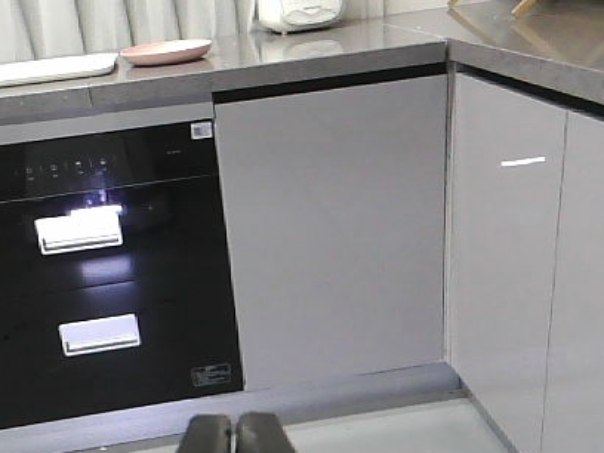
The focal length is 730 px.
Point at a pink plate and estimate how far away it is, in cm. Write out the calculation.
Location: (184, 49)
Edges: (124, 57), (209, 48)
Apparent size = √((209 - 124)² + (57 - 48)²) = 85 px
Physical size ≈ 17.7 cm
Distance = focal length · physical size / apparent size = 730 · 17.7 / 85 = 152.0 cm
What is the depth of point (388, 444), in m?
1.613
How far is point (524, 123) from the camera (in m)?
1.153
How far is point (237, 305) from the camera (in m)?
1.596
